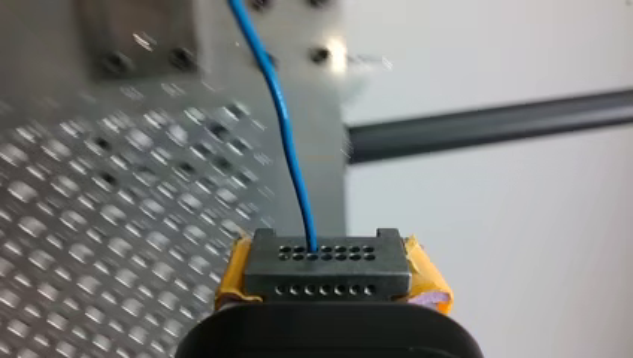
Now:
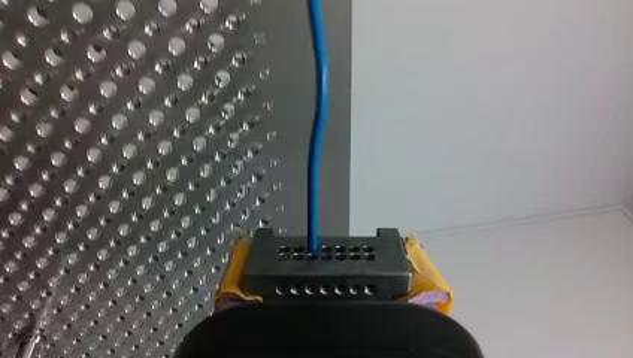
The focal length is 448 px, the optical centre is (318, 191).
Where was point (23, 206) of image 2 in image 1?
out of view
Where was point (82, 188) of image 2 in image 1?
out of view
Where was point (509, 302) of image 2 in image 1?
out of view
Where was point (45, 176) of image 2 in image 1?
out of view
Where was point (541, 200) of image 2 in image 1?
out of view
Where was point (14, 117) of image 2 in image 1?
out of view
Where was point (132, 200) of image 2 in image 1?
out of view
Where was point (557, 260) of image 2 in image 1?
out of view
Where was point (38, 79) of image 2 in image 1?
out of view
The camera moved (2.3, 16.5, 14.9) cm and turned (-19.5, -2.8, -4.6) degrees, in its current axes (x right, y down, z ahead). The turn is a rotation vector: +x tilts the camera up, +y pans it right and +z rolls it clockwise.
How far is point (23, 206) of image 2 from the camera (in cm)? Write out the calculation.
Same point in image 1: out of view, so can't triangulate
Depth by eye ≈ 27.7 cm
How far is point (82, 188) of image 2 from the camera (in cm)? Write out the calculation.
Same point in image 1: out of view, so can't triangulate
Depth by eye ≈ 27.6 cm
